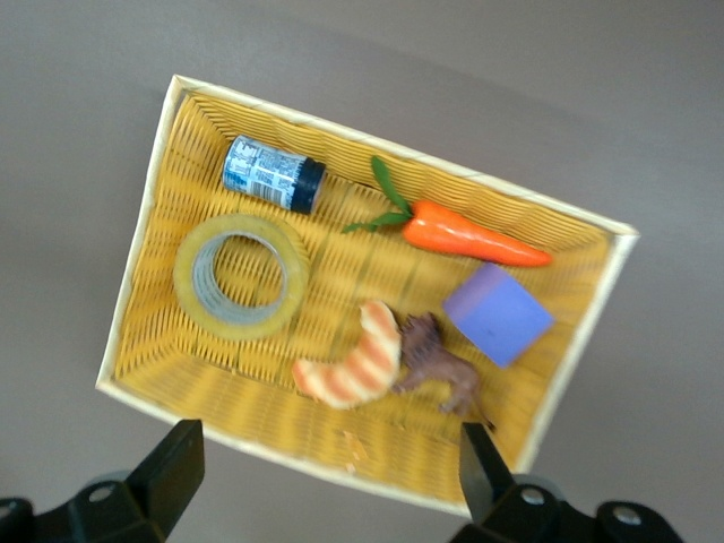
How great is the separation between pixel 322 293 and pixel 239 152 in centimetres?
15.3

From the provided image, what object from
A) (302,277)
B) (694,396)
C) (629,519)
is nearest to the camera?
(629,519)

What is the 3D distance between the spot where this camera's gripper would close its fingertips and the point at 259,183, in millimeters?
251

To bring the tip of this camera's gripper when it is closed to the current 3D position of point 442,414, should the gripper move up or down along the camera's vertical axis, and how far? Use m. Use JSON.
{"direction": "down", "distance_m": 0.085}

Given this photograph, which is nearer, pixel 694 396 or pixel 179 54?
pixel 179 54

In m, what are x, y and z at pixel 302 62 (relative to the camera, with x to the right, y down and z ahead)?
(-0.057, -0.191, 0.395)

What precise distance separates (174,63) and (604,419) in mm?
550

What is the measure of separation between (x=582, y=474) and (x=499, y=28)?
0.456m

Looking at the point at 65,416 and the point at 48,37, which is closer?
the point at 48,37

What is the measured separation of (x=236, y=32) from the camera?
0.391m

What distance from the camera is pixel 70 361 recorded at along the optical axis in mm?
446

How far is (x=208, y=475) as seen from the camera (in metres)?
0.469

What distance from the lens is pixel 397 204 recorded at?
1.303ft

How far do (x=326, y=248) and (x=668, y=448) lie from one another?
417 millimetres

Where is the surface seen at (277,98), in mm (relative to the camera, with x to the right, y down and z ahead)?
(-80, -160, 401)

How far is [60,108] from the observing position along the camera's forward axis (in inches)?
15.86

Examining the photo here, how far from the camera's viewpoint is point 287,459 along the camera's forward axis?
0.392 metres

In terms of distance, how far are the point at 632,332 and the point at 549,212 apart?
183 mm

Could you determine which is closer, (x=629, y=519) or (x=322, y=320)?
(x=629, y=519)

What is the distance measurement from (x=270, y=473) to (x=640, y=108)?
0.517 m

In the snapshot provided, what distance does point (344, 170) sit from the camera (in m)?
0.390

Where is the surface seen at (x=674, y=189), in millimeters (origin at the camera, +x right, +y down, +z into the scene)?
(296, -80, 414)

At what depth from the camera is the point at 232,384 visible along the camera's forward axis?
43.4 cm

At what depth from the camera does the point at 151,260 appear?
382 millimetres

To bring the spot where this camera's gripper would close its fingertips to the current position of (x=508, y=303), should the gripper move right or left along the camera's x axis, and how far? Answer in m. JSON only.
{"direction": "right", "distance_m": 0.131}

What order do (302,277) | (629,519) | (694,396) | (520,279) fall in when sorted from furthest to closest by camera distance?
(694,396)
(520,279)
(302,277)
(629,519)

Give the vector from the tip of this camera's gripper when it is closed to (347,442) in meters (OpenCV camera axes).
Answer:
(-0.006, 0.103, 0.256)
